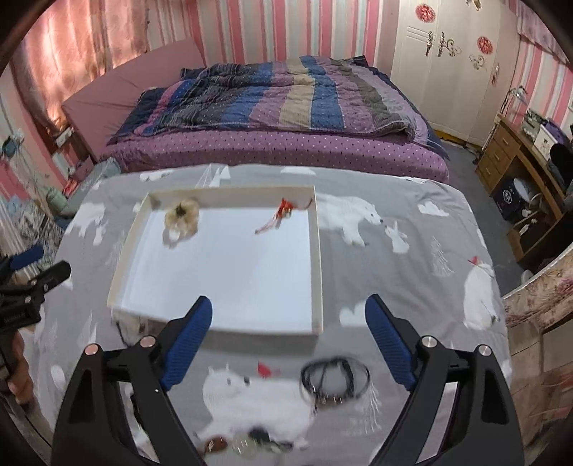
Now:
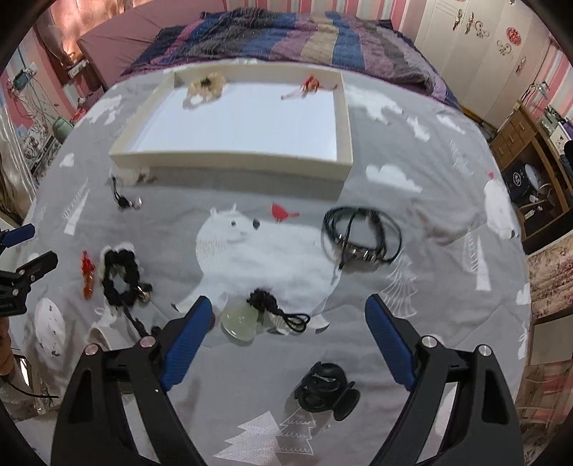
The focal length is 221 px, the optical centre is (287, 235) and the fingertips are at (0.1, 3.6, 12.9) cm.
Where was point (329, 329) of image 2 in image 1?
[310, 448]
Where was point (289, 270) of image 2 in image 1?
[276, 413]
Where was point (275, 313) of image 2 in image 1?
[269, 442]
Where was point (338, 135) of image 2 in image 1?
[312, 283]
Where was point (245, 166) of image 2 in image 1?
[230, 330]
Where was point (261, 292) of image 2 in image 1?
[257, 428]
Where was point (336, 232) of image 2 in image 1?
[311, 385]
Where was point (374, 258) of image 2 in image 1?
[344, 398]
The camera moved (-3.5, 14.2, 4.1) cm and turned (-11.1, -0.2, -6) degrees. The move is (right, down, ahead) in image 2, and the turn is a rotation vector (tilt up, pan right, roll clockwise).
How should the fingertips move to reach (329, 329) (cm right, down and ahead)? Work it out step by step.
Same point in image 1: (310, 448)
Lens distortion: too large to triangulate
Estimated depth ≈ 18.7 cm
Right of the camera ≈ 3.9 cm
Down from the camera ≈ 8.6 cm
From the fingertips = (right, down, depth) − fingertips = (3.9, 8.6, 18.7) − (0.1, 3.6, 12.9) = (3.8, 5.0, 5.8) cm
Would the fingertips close on that exact spot? no
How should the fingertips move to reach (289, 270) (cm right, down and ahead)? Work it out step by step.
Same point in image 1: (276, 413)
Lens distortion: too large to triangulate
Estimated depth ≈ 20.7 cm
Right of the camera = (x − centre x) × depth / focal length = (289 − 287) × 20.7 / 221 = 0.2 cm
Down from the camera = (y − centre y) × depth / focal length = (270 − 235) × 20.7 / 221 = 3.3 cm
From the fingertips = (right, down, depth) − fingertips = (0.2, 3.3, 20.7) − (0.1, 3.6, 12.9) = (0.1, -0.3, 7.8) cm
Would the fingertips close on that exact spot? no
